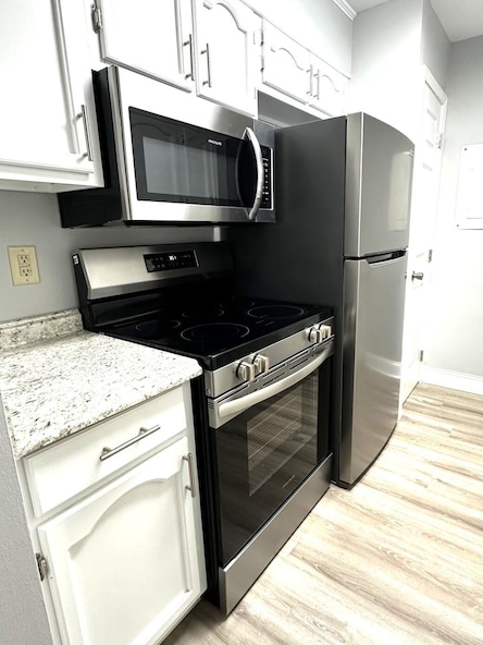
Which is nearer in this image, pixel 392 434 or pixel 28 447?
pixel 28 447

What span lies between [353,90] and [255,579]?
261cm

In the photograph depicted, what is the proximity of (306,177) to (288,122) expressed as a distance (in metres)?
0.71

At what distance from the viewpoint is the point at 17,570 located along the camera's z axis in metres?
0.72

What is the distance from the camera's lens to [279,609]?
1281 mm

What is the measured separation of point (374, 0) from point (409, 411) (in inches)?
99.1

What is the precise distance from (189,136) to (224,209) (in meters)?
0.27

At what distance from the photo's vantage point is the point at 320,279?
1.61 m

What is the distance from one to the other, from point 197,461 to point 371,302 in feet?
3.38

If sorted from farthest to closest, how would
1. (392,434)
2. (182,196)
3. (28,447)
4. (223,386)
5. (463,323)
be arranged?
1. (463,323)
2. (392,434)
3. (182,196)
4. (223,386)
5. (28,447)

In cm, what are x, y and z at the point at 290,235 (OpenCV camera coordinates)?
(23, -39, 166)

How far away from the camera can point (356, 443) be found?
1762 mm

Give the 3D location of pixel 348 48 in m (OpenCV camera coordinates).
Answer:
(0.66, -1.66, 2.18)

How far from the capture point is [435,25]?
213 cm

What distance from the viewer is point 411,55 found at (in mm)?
1967

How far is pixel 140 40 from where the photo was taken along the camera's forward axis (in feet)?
3.79

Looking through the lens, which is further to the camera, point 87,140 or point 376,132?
point 376,132

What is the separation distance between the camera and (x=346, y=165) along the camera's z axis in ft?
4.72

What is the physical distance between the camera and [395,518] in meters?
1.63

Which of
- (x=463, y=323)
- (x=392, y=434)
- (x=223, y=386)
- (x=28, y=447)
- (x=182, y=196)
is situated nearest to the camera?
(x=28, y=447)

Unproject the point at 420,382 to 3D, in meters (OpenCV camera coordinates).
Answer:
(1.48, 0.49, 2.95)

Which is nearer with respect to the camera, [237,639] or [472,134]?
[237,639]

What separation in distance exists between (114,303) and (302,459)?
989mm
